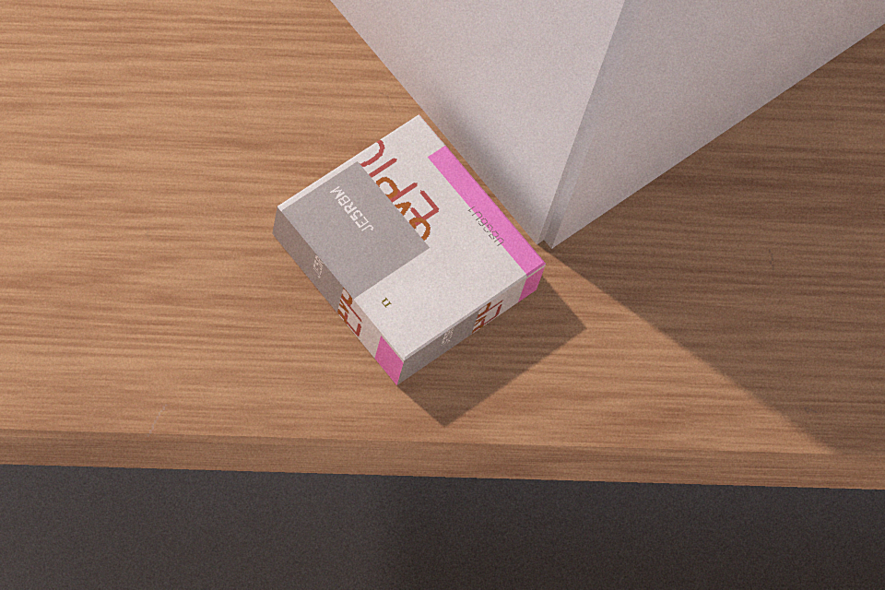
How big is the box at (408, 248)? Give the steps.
Physical span ≈ 7.6 cm
Edge pixels: (340, 165), (475, 330)
Span in the image = √((475 - 340)² + (330 - 165)²) = 213 px
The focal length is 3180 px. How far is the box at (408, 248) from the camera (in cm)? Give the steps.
Distance from the camera = focal length × physical span / span in the image = 3180 × 7.6 / 213 = 113.5 cm
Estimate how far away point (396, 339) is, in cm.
110.8
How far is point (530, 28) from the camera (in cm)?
106.3
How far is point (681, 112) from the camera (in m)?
1.13
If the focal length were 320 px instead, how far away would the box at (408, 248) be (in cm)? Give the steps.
Distance from the camera = focal length × physical span / span in the image = 320 × 7.6 / 213 = 11.4 cm
